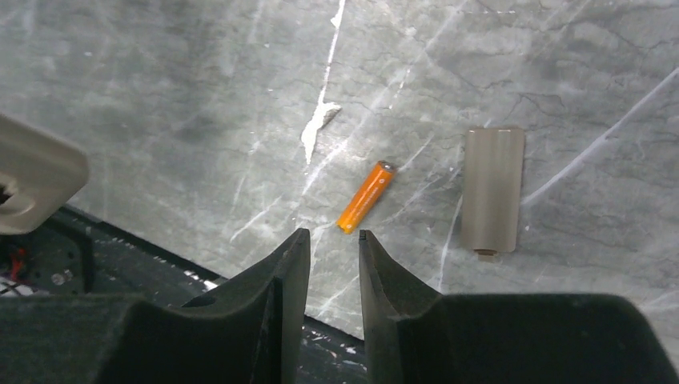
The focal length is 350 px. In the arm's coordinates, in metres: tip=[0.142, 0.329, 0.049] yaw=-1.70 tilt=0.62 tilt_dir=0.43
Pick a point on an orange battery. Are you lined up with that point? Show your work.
Orange battery: at (380, 176)
Going straight down, the gripper lands at: (357, 206)
Error right in the image ≈ 0.011 m
Error up in the image ≈ 0.018 m
Image right, in the arm's axes = (cos(yaw), sin(yaw)) = (cos(-1.70), sin(-1.70)) = (-0.129, -0.992)
Image up, in the arm's axes = (-sin(yaw), cos(yaw)) = (0.992, -0.129)
Move = error right × image right + error up × image up = 0.011 × (-0.129, -0.992) + 0.018 × (0.992, -0.129) = (0.016, -0.013) m
Target = tip + move = (0.142, 0.329) + (0.016, -0.013) = (0.158, 0.316) m
Length of the move = √(0.016² + (-0.013)²) = 0.021 m
Lined up (within 0.02 m)? 0.021 ≥ 0.02, so no
